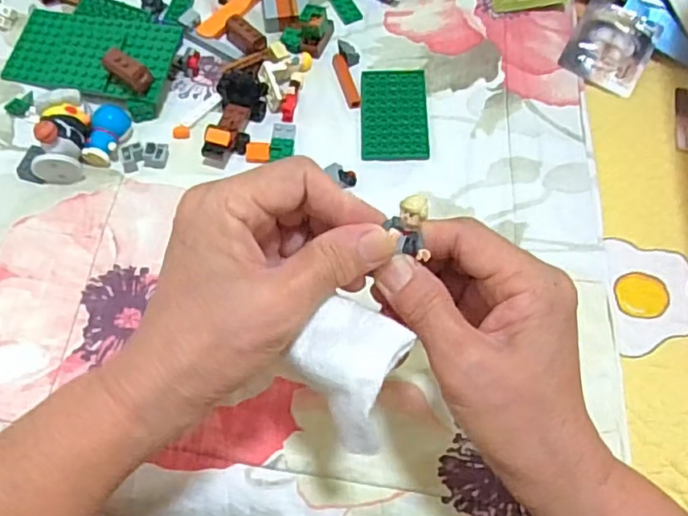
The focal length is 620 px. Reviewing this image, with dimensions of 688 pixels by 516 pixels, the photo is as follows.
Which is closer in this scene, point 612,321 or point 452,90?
point 612,321

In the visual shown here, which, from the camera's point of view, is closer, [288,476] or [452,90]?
[288,476]

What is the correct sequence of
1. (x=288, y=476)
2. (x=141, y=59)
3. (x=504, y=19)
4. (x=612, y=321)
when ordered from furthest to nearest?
(x=504, y=19) > (x=141, y=59) > (x=612, y=321) > (x=288, y=476)

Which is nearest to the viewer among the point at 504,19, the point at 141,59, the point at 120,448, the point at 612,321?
the point at 120,448

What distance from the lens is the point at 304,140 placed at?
0.445m

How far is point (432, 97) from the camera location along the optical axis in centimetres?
46.1

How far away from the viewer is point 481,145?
440 mm

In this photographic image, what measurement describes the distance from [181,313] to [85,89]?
28.6 cm

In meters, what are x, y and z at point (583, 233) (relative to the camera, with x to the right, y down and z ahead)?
(0.159, -0.016, 0.412)

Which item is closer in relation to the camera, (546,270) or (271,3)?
(546,270)

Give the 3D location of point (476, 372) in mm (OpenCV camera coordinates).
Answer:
(51, 45, 241)

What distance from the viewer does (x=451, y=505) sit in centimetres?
34.5

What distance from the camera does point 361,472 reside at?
34.8cm

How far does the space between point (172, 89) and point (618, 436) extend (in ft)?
1.253

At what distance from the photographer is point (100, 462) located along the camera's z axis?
23.3 cm

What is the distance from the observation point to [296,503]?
1.138 ft

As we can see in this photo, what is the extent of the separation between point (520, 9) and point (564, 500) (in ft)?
1.290

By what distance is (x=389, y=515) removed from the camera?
0.347m

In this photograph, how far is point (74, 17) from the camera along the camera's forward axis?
475mm

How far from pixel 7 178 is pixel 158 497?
0.240 metres

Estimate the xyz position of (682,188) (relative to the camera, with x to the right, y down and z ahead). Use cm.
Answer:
(23.5, -4.8, 43.1)

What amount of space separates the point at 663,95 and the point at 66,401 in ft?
1.497
